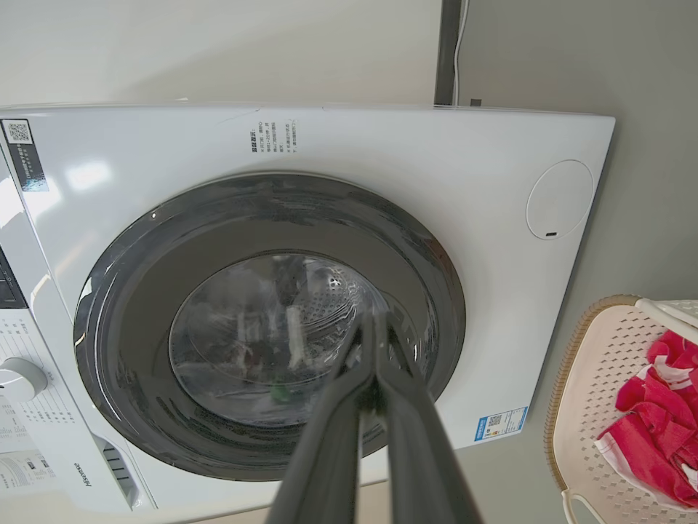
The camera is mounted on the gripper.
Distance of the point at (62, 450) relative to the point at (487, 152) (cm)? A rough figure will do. Roughly 66 cm.
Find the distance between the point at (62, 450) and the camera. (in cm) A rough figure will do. 47 cm or so.
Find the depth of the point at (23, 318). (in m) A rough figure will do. The point at (23, 318) sits about 0.39 m away.
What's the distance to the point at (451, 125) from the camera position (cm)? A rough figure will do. The camera is 39 cm from the point at (451, 125).
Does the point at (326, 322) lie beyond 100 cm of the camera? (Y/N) N
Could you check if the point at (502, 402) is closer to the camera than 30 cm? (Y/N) N
